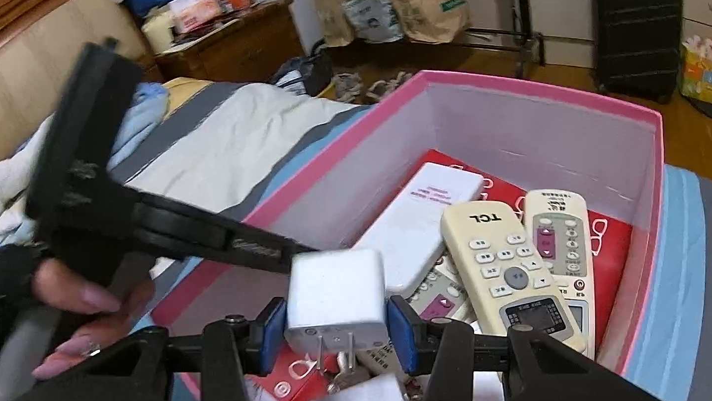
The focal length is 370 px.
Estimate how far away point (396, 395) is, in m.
0.188
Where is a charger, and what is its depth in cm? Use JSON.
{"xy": [335, 296], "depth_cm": 12.9}
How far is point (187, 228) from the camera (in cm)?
14.4
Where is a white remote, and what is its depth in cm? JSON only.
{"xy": [509, 285], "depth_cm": 19.1}
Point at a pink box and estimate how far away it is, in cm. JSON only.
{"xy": [534, 135], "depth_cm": 25.9}
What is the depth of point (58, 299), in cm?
11.5
